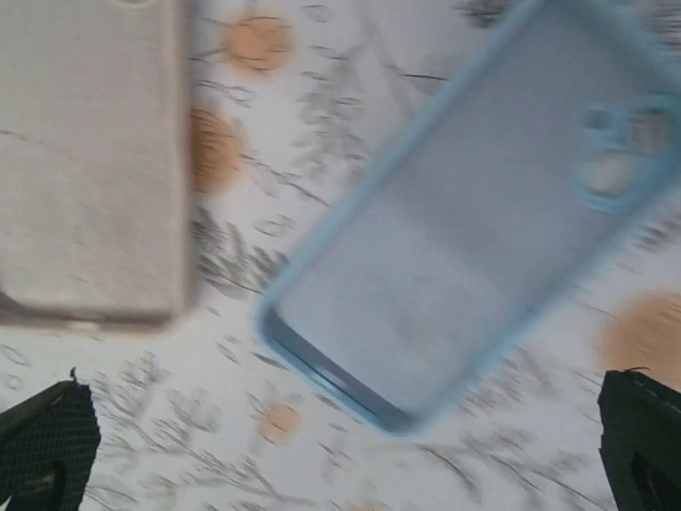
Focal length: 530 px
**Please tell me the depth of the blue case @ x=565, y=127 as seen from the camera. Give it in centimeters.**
17.0

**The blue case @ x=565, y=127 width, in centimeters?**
7.7

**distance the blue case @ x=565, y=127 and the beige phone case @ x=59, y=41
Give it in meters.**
0.163

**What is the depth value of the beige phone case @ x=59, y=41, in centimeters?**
16.5

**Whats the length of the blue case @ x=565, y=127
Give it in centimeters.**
16.2

